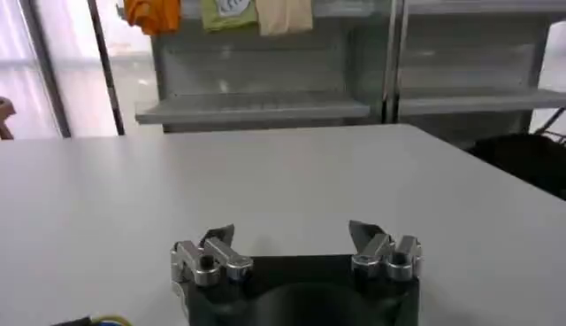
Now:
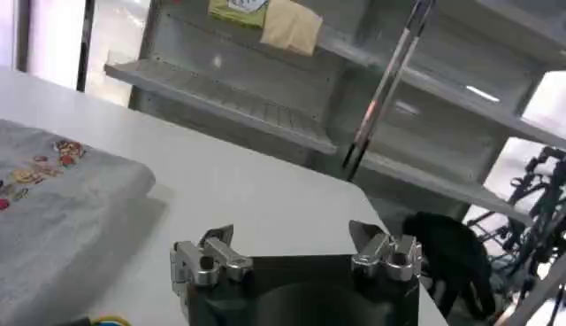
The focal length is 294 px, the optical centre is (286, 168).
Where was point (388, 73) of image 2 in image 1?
[394, 13]
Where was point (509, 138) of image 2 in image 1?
[551, 26]
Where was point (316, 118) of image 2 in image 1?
[338, 89]
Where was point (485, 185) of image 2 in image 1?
[540, 86]
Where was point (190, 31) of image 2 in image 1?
[194, 57]
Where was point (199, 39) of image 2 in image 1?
[204, 61]
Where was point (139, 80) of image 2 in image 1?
[166, 117]
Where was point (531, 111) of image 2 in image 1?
out of view
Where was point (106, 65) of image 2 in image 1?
[136, 116]
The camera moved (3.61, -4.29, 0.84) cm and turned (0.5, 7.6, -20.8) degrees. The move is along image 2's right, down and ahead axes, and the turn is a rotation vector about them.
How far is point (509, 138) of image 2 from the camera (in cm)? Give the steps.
Match in image 1: (551, 26)
Lens distortion: small
Without the rotation = (551, 26) rotated by (-0.5, -7.6, 20.8) degrees = (515, 129)
Parallax in y = 129 - 138 = -9 px, too small to triangulate
Estimated depth: about 156.8 cm
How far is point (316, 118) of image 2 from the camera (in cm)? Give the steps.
Match in image 1: (338, 89)
Lens distortion: small
Without the rotation = (338, 89) rotated by (-0.5, -7.6, 20.8) degrees = (323, 109)
Parallax in y = 109 - 118 = -9 px, too small to triangulate
Estimated depth: about 148.8 cm
